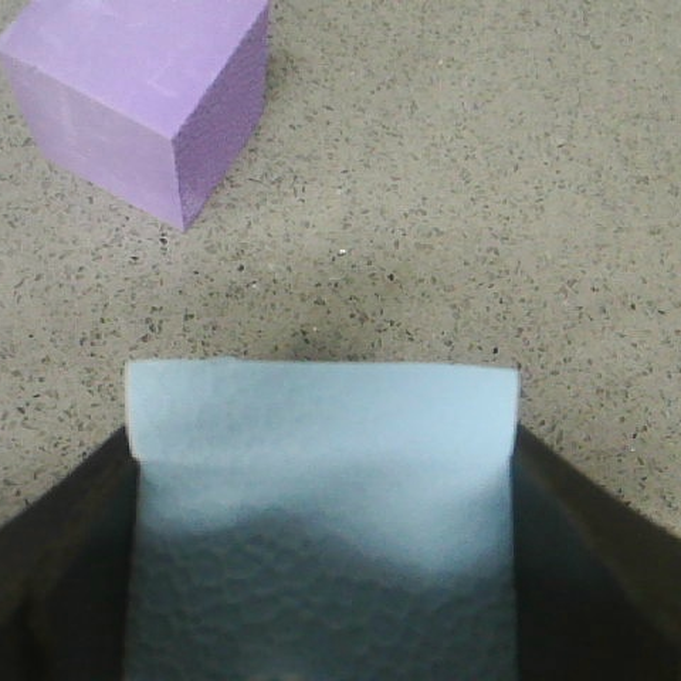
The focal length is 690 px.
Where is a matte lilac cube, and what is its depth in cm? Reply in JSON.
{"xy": [139, 92], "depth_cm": 20.0}
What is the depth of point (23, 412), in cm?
22.3
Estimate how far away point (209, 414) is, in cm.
10.3
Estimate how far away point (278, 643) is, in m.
0.097
